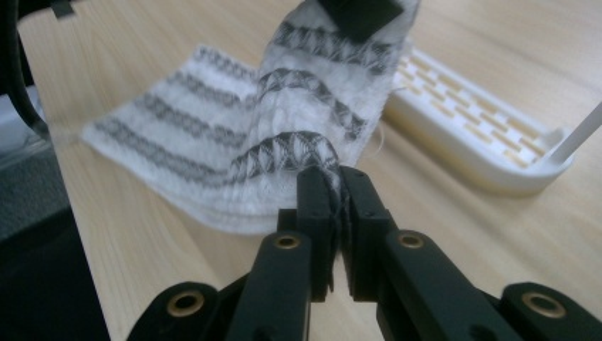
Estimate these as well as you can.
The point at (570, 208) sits 7 inches from the camera.
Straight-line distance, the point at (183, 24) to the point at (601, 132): 15 inches.
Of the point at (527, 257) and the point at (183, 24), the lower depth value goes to the point at (527, 257).
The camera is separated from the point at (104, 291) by 7 inches.
